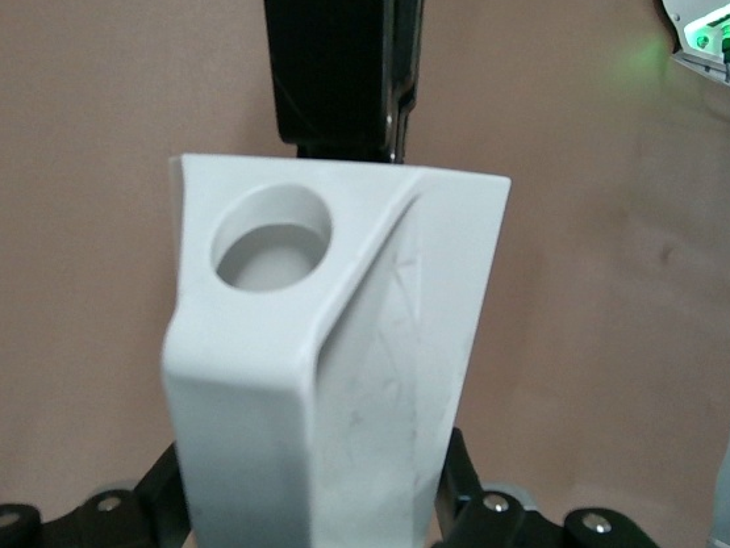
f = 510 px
How far does pixel (346, 544) lie from the point of view of this shot? -> 5.2 inches
How far does pixel (117, 84) lie from the point of view of this shot? -> 19.0 inches
How far does pixel (635, 5) lie from the point of view of this shot? -> 27.7 inches
How far does pixel (134, 488) lie from the point of view of this shot? -> 4.6 inches
How far does pixel (499, 306) lie from the point of view of this shot? -> 23.6 inches
